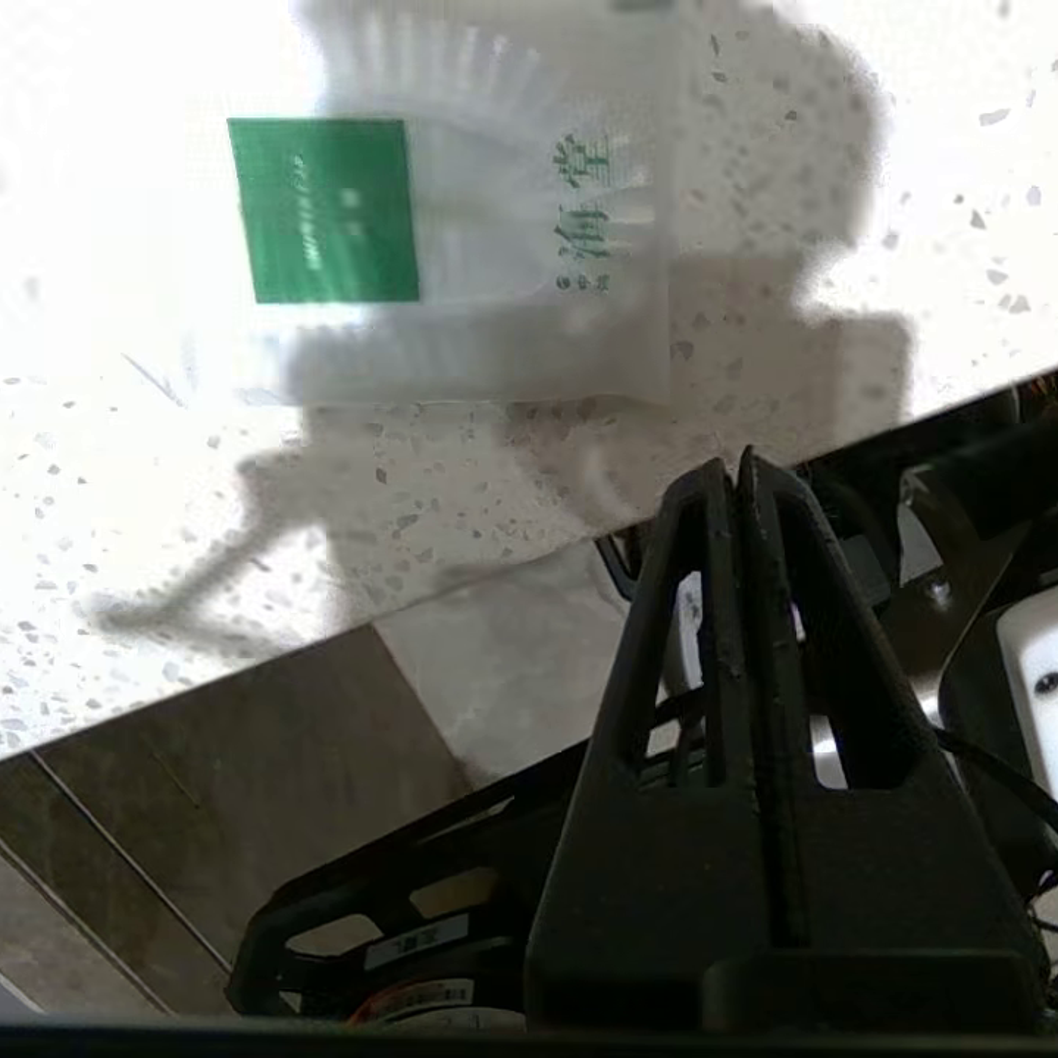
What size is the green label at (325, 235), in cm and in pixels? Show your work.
Physical size ~ 2.9 cm
Endpoints: (315, 119), (332, 302)
Apparent size = sqrt((332 - 315)**2 + (302 - 119)**2) = 184 px
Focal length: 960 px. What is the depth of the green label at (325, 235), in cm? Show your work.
Distance from the camera = focal length * physical size / apparent size = 960 * 2.9 / 184 = 15.1 cm
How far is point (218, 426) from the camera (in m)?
0.182
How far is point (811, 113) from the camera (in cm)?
16.8
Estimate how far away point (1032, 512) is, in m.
0.385
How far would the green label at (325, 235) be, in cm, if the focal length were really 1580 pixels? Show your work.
Distance from the camera = focal length * physical size / apparent size = 1580 * 2.9 / 184 = 24.9 cm
